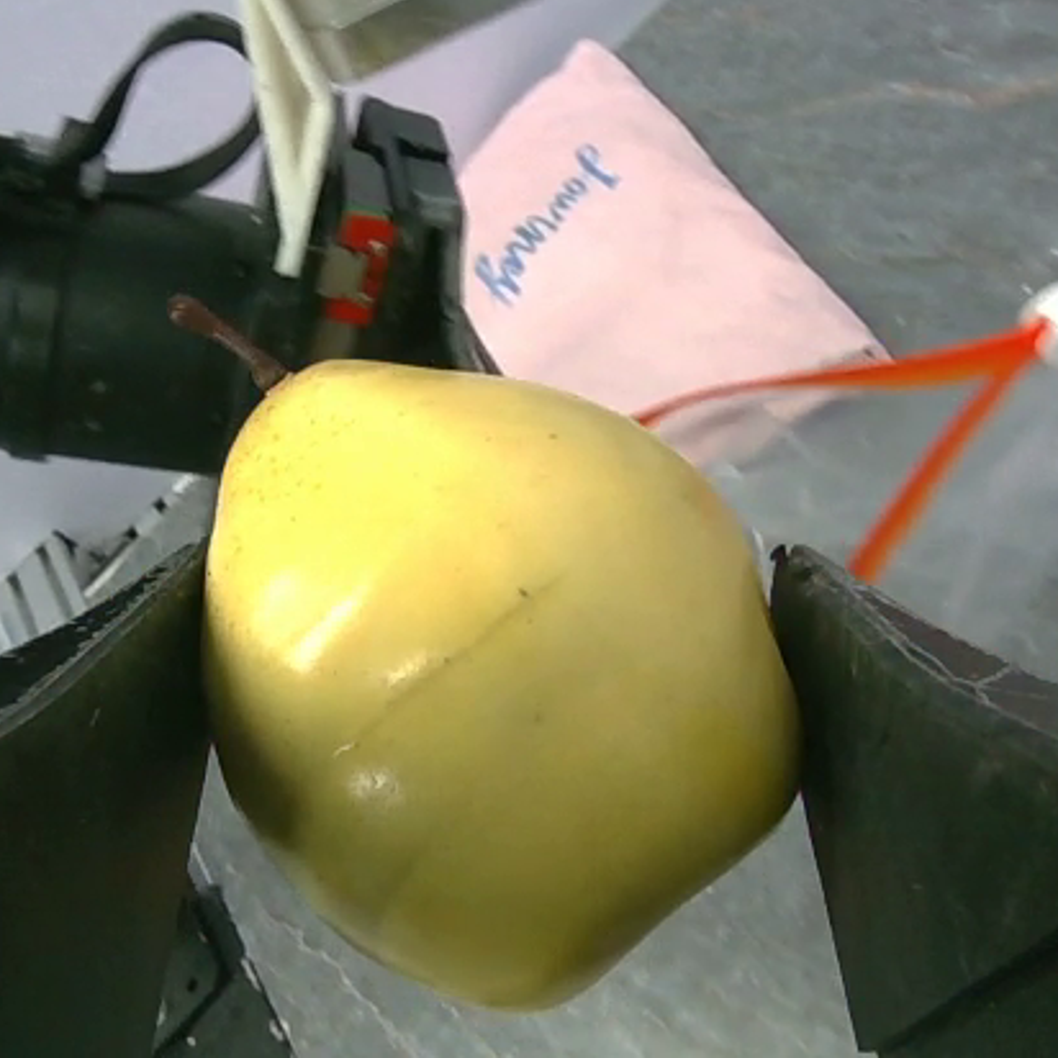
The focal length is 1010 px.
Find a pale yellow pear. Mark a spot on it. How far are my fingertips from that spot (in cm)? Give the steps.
Where the fingertips would meet: pixel (503, 558), depth ~ 14.9 cm
Pale yellow pear: pixel (502, 699), depth ~ 10.4 cm
Forward = object depth - fingertip depth = 10.4 - 14.9 = -4.5 cm
Right of the fingertips ~ 0.0 cm
Down from the fingertips ~ 0.9 cm
Straight-line distance = sqrt(forward**2 + right**2 + down**2) = sqrt((-4.5)**2 + 0.0**2 + 0.9**2) = 4.6 cm
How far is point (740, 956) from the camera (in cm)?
37.1
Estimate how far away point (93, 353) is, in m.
0.17
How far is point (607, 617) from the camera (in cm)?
10.7
